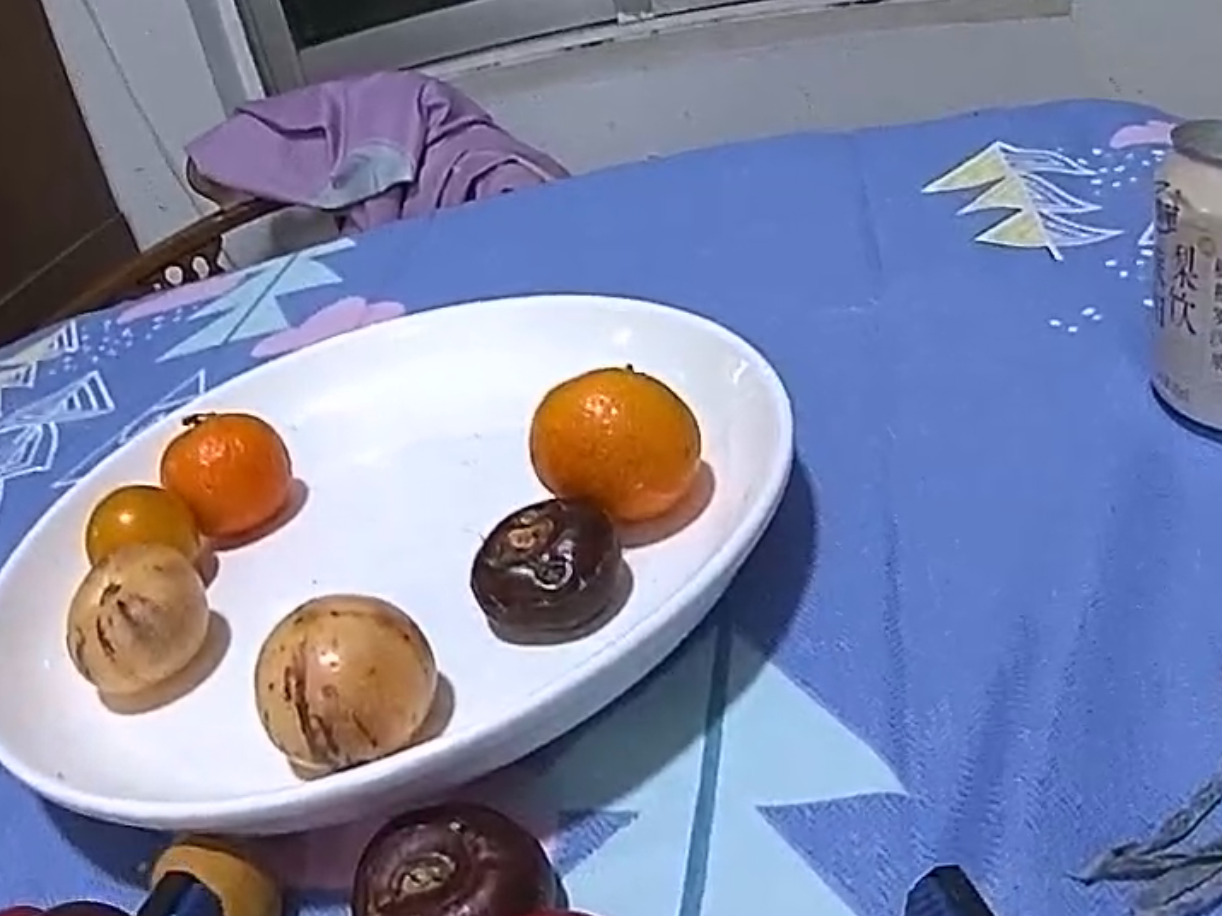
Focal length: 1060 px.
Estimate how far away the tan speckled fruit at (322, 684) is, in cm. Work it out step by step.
Actual size ≈ 4.2 cm
Edge pixels: (256, 701), (433, 657)
Size in pixels = √((433 - 256)² + (701 - 657)²) = 182 px
Distance = focal length × actual size / size in pixels = 1060 × 4.2 / 182 = 24.5 cm
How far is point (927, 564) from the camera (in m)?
0.271
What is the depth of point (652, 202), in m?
0.539
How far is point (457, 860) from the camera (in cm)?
20.5
